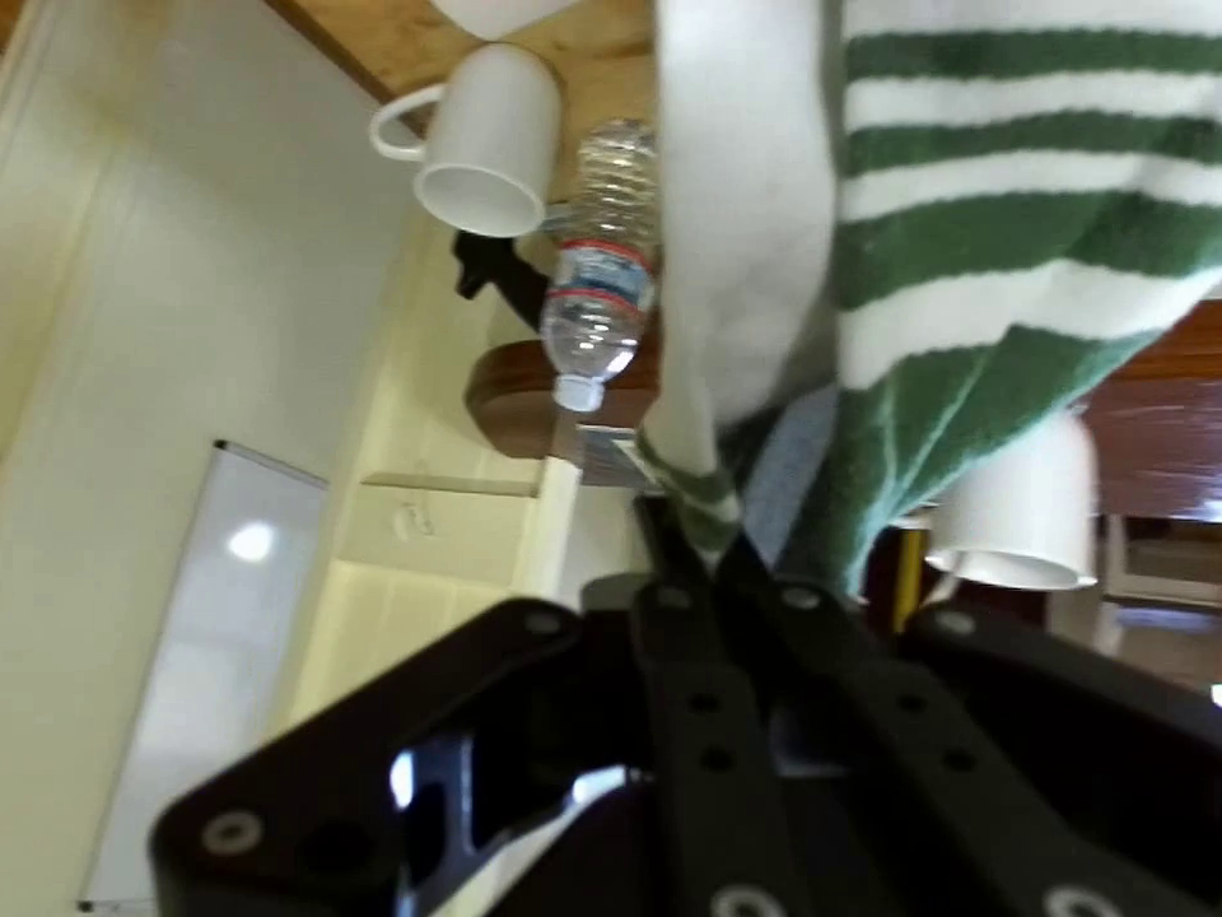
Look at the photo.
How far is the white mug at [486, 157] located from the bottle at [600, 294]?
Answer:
10.9 cm
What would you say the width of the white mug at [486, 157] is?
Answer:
10.8 cm
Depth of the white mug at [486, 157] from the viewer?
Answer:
54.5 cm
